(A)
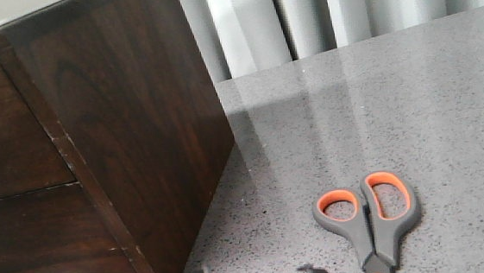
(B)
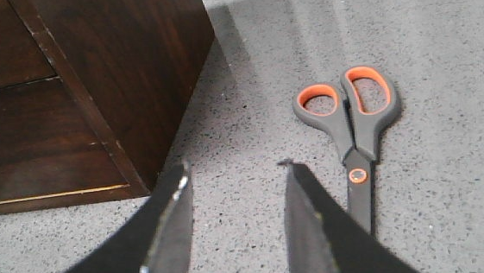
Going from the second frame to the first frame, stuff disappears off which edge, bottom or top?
bottom

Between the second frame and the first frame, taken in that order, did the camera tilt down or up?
up

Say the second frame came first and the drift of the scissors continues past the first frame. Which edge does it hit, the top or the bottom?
the bottom

